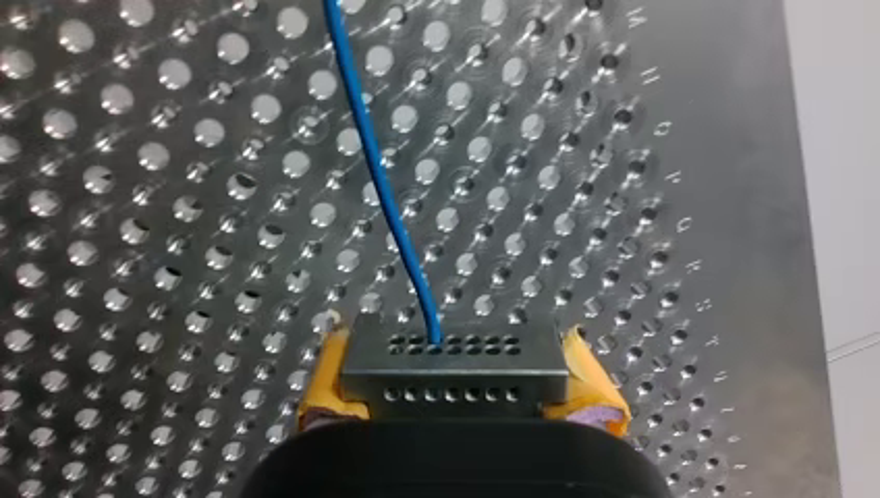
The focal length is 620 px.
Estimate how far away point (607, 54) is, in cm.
20.8
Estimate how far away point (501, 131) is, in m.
0.21
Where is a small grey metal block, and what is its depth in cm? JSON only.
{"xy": [490, 374], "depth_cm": 11.1}
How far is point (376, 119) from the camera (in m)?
0.21
